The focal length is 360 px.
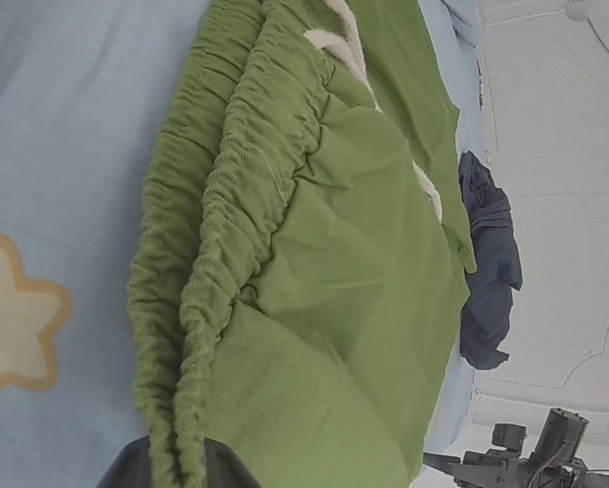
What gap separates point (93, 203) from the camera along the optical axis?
78 millimetres

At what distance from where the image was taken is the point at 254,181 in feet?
0.311

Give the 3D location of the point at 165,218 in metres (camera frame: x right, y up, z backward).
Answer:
(-0.035, 0.007, -0.087)

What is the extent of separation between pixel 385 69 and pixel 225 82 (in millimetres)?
120

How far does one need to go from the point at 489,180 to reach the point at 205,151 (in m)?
0.729

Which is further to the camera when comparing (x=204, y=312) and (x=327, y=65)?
(x=327, y=65)

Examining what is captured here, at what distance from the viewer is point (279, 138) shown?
0.102m

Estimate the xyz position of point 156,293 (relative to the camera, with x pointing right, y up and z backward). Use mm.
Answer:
(-35, -12, -81)

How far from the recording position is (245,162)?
3.71 inches

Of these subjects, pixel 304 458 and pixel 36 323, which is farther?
pixel 304 458

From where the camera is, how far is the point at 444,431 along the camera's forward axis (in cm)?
64.4

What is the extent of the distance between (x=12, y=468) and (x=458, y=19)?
103.9cm

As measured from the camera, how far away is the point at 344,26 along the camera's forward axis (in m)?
0.154

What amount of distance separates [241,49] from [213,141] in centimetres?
3.8

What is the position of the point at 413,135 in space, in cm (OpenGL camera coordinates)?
(7.3, 6.9, -23.8)

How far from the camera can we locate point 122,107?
0.281ft

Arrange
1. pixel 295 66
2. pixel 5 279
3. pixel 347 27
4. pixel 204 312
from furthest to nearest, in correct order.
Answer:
1. pixel 347 27
2. pixel 295 66
3. pixel 204 312
4. pixel 5 279

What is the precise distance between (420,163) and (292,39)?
0.173 metres

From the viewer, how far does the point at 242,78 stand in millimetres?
101

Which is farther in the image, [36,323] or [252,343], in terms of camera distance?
[252,343]

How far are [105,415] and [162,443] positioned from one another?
0.026 meters

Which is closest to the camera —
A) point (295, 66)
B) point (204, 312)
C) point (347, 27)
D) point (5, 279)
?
point (5, 279)

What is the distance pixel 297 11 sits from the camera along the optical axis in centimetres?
12.7
